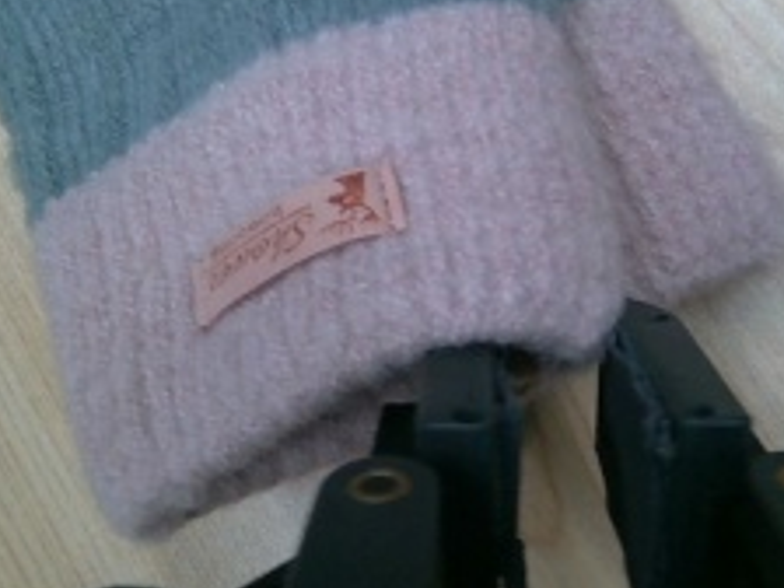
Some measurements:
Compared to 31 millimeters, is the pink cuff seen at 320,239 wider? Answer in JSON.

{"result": true}

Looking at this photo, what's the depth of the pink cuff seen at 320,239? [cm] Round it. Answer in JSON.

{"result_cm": 9}

